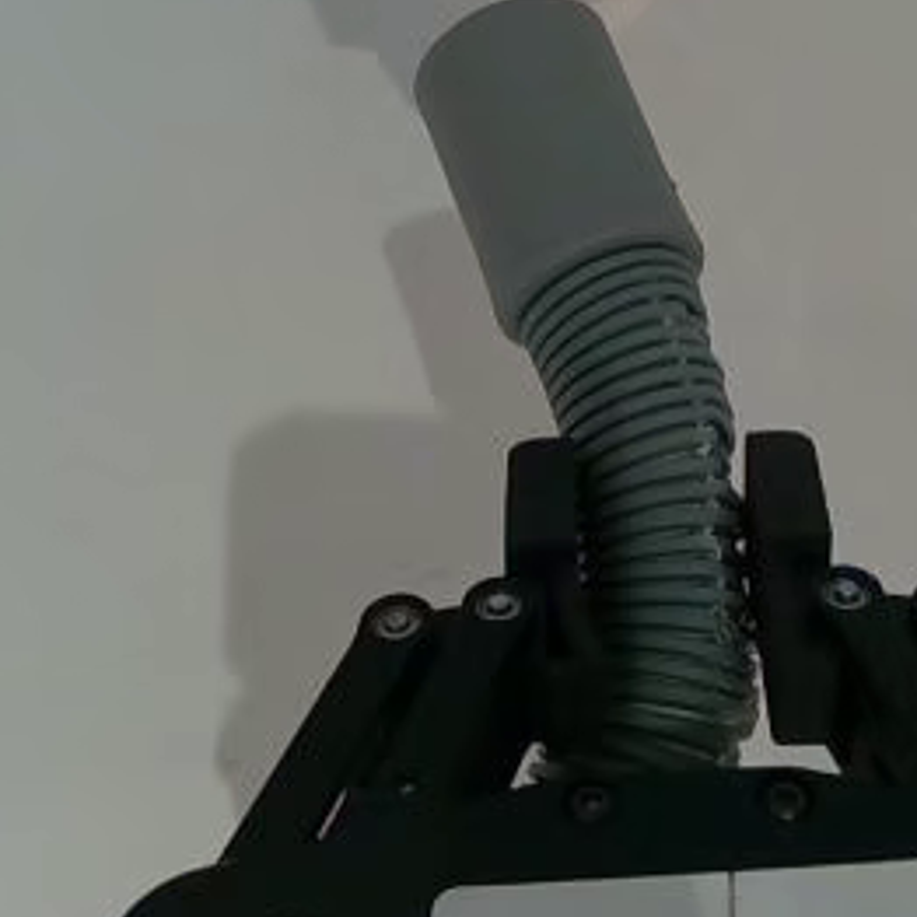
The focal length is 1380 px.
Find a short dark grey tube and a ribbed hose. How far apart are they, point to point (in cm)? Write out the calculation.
Short dark grey tube: pixel (526, 103), depth ≈ 17.5 cm
Ribbed hose: pixel (614, 330), depth ≈ 16.8 cm
Offset in the image plane ≈ 3.1 cm
Depth offset = 17.5 − 16.8 = 0.7 cm
Distance = √(offset in the image plane² + depth offset²) = √(3.1² + 0.7²) = 3.2 cm
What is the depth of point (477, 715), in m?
0.139
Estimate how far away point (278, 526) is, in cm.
27.4
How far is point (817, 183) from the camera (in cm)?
38.1
